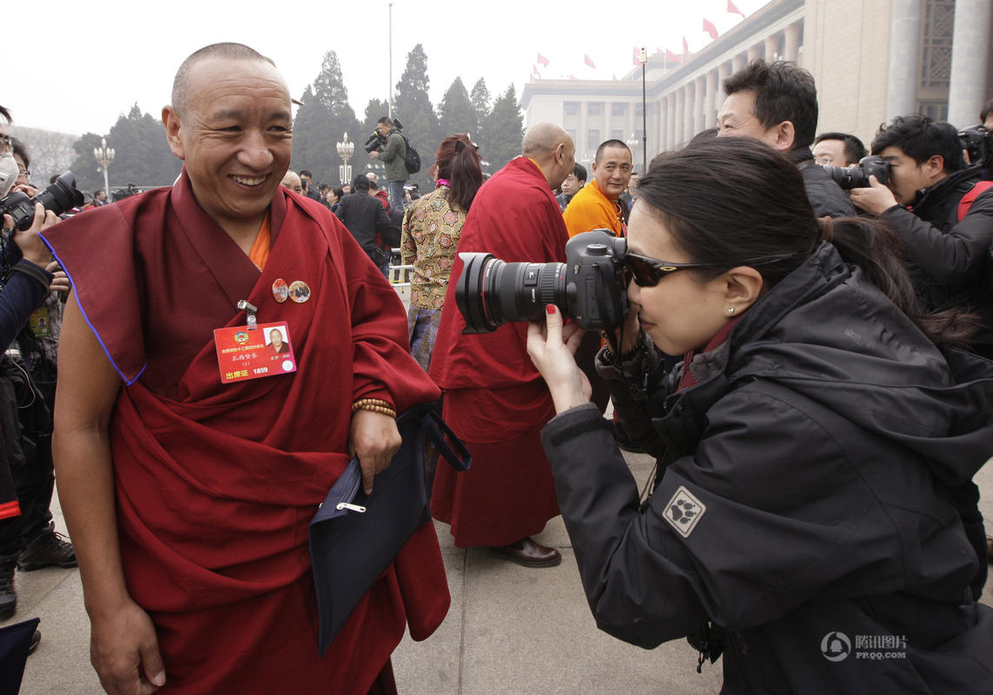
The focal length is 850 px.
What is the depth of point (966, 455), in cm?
91.1
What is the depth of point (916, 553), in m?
0.909
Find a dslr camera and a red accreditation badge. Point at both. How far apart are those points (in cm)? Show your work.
Dslr camera: at (546, 285), depth ≈ 121.3 cm
Red accreditation badge: at (254, 352), depth ≈ 117.3 cm
Difference in the image plane ≈ 41.8 cm
Depth difference = 121.3 - 117.3 = 4.0 cm
Total distance = √(difference in the image plane² + depth difference²) = √(41.8² + 4.0²) = 42.0 cm
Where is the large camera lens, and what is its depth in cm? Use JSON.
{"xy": [506, 291], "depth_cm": 122.2}
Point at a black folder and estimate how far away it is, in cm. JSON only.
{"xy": [374, 518], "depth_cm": 129.9}
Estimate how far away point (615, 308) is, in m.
1.179
